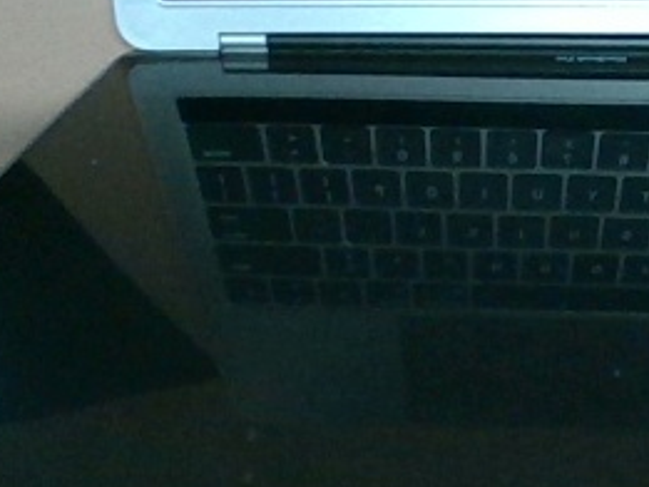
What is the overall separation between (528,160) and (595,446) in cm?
11.1

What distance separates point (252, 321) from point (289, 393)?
0.03m

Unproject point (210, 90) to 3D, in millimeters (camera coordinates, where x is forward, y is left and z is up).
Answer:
(297, 34, 46)

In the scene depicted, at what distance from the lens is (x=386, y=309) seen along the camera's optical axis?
0.18m

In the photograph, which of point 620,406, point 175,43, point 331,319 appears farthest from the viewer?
point 175,43

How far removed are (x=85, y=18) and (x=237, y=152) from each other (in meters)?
0.10

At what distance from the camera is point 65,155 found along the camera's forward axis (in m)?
0.26

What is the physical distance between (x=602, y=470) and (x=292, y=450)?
0.05m

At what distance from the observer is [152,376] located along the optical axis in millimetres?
170

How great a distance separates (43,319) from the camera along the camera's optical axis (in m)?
0.19

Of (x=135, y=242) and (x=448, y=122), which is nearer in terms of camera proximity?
(x=135, y=242)

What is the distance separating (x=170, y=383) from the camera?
0.17 m

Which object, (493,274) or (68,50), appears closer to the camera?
(493,274)

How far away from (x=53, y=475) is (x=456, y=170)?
12.9cm

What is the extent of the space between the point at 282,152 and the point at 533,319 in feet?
0.33

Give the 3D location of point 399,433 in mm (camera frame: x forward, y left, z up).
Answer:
(151, -12, -30)

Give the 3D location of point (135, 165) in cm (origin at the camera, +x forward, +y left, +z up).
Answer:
(25.2, 4.8, 2.0)

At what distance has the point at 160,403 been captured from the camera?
0.16 meters

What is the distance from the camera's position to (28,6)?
330 millimetres

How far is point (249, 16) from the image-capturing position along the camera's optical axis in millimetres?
312

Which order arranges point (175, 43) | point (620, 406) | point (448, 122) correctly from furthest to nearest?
point (175, 43), point (448, 122), point (620, 406)

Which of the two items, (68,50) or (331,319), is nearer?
(331,319)

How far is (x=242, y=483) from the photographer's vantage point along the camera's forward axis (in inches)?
5.64
